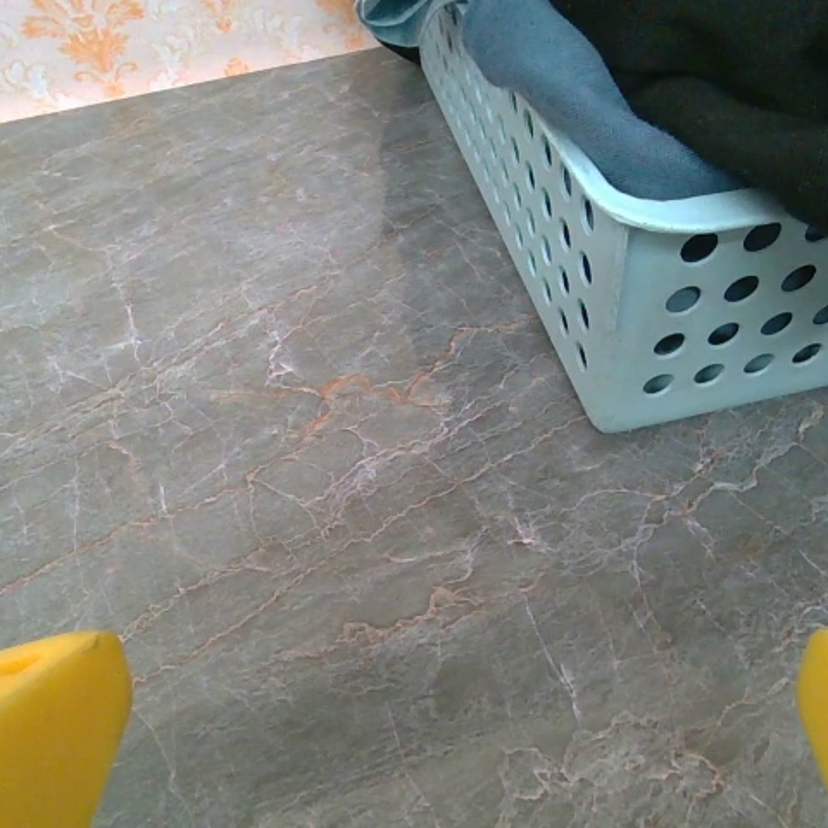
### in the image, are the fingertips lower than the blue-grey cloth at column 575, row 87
Yes

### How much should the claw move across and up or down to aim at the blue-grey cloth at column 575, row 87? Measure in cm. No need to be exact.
Right: 2 cm, up: 7 cm

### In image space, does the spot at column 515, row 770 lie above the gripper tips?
No

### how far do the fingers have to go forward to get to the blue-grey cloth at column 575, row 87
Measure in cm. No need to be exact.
8 cm

